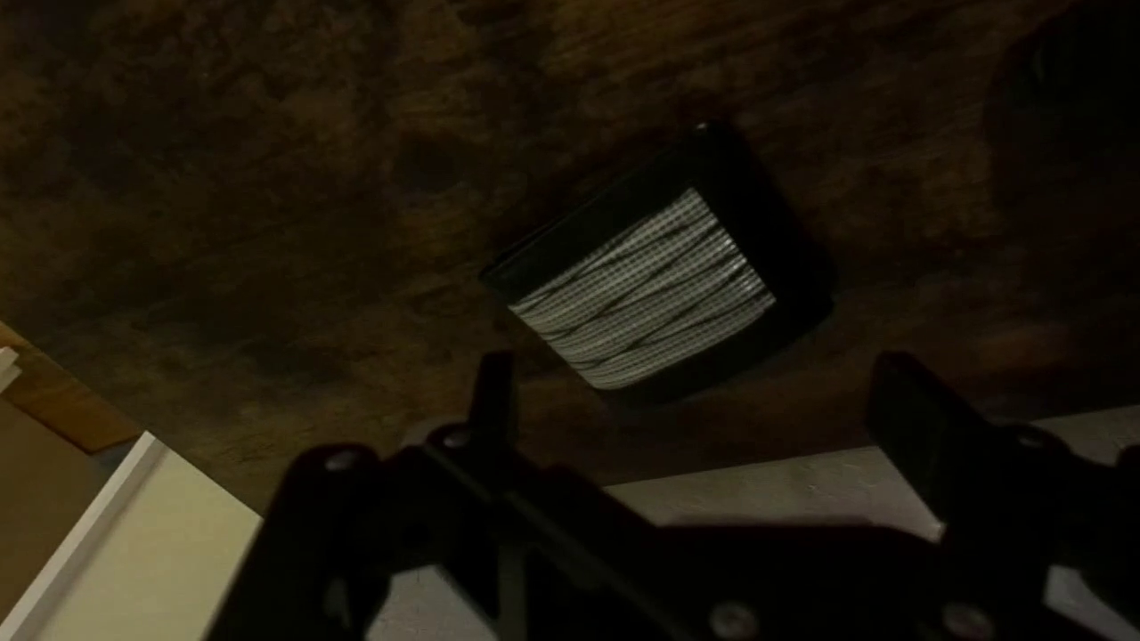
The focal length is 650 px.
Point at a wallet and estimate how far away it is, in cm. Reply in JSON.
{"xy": [644, 295], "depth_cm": 24.8}
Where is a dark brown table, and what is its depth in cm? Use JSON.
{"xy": [267, 188], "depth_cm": 27.2}
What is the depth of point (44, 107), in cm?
25.9
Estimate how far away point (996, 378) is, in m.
0.289
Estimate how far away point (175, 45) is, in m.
0.234
